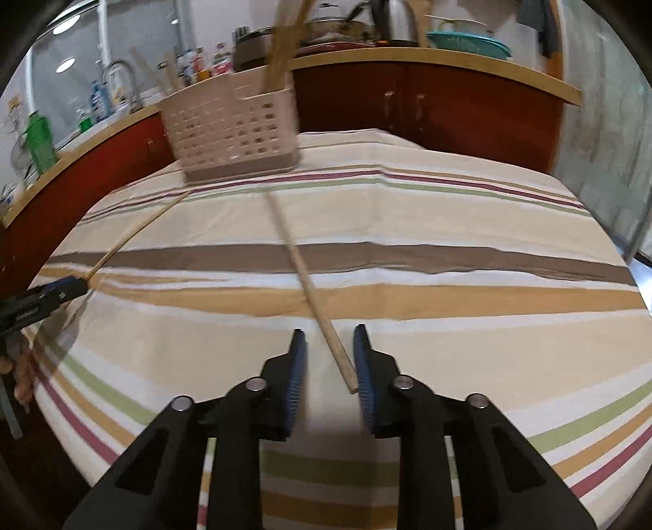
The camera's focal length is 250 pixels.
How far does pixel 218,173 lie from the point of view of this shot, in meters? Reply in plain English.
Pixel 218,173 has a depth from the camera of 0.300 meters.
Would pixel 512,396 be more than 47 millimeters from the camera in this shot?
yes
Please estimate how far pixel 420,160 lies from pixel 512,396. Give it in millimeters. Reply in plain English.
The direct distance between pixel 420,160 and pixel 512,396 works out to 288 millimeters.
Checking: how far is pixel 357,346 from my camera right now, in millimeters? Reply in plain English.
The z-distance from the camera to pixel 357,346 is 109 millimeters.
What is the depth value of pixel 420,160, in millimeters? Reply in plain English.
The z-distance from the camera to pixel 420,160 is 285 millimeters.
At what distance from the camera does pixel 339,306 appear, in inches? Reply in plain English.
Pixel 339,306 lies at roughly 5.7 inches from the camera.
